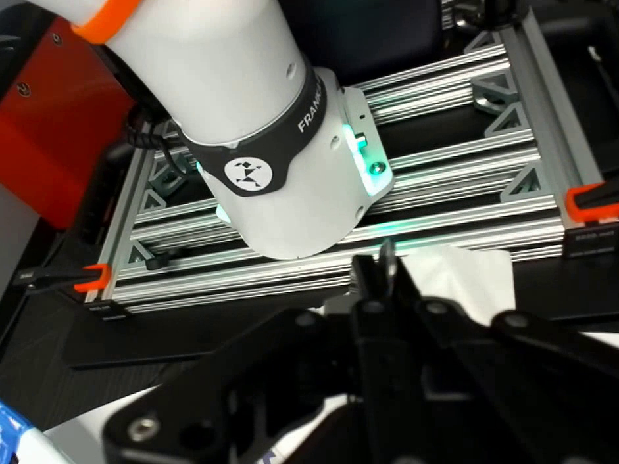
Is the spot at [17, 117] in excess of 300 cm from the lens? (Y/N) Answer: N
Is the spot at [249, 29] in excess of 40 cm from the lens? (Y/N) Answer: N
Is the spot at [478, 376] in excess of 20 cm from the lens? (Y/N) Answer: N
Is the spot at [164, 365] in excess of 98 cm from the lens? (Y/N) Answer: N
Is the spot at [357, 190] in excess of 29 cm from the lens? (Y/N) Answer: Y
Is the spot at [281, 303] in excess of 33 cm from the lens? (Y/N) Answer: Y
